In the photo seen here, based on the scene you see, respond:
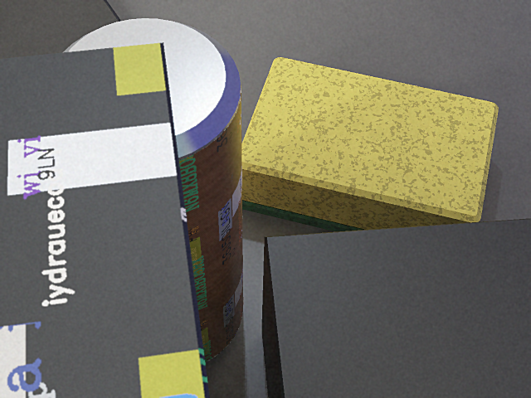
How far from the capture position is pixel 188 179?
0.738ft

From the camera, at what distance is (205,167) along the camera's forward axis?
22.6cm

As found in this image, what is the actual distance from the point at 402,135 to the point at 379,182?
0.027m

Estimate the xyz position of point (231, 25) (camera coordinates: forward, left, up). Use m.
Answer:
(0.430, 0.017, 0.088)

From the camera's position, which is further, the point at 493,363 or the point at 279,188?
the point at 279,188

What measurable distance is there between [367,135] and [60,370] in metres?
0.237

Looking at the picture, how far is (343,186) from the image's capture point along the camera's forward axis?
33.4 cm

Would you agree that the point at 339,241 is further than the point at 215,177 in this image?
Yes

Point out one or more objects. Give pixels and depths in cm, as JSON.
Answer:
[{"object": "sponge", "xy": [364, 151], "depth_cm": 34.4}]

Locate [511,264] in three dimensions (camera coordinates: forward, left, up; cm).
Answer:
(27.0, -7.8, -2.1)

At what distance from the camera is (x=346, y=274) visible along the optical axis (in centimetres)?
26.7

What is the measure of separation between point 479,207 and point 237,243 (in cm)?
10.6

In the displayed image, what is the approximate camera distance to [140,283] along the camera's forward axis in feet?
0.455

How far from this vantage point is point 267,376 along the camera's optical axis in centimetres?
31.0

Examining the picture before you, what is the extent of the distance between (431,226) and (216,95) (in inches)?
3.68

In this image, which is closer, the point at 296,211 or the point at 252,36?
the point at 296,211

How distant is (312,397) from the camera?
0.797 feet

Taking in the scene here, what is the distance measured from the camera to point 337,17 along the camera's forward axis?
43.4cm
